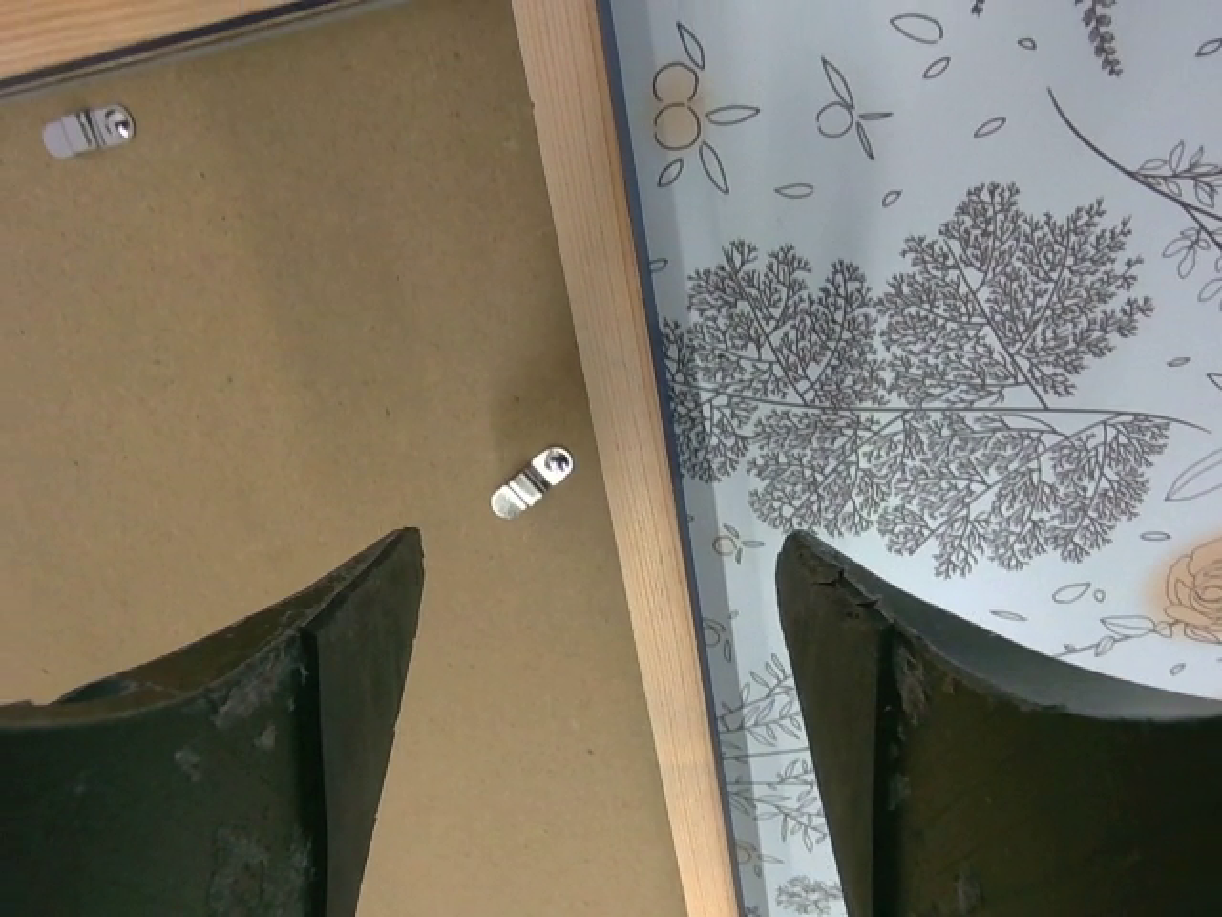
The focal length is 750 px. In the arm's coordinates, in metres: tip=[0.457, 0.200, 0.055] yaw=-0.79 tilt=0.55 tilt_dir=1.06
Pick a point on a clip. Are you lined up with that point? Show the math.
Clip: at (531, 484)
Where the gripper would land: (612, 506)
Gap right in the image ≈ -0.021 m
Gap up in the image ≈ 0.000 m
Image right, in the arm's axes = (cos(yaw), sin(yaw)) = (cos(-0.79), sin(-0.79)) = (0.704, -0.710)
Image up, in the arm's axes = (-sin(yaw), cos(yaw)) = (0.710, 0.704)
Move = gap right · image right + gap up · image up = -0.021 · (0.704, -0.710) + 0.000 · (0.710, 0.704) = (-0.015, 0.015) m
Goal = tip + move = (0.457, 0.200) + (-0.015, 0.015) = (0.442, 0.215) m
Distance to move = √((-0.015)² + 0.015²) = 0.021 m
Lined up (within 0.02 m)? 0.021 ≥ 0.02, so no
